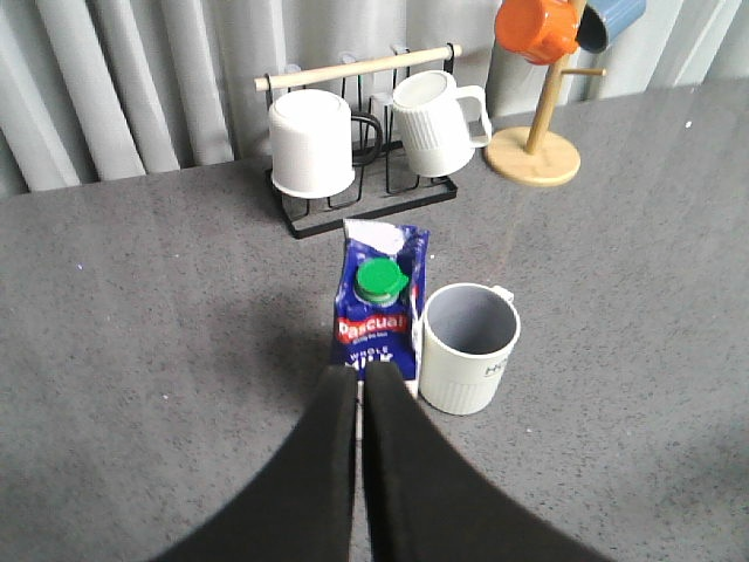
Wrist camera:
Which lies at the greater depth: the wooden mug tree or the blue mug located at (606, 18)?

The wooden mug tree.

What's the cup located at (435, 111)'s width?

About 10.0 centimeters.

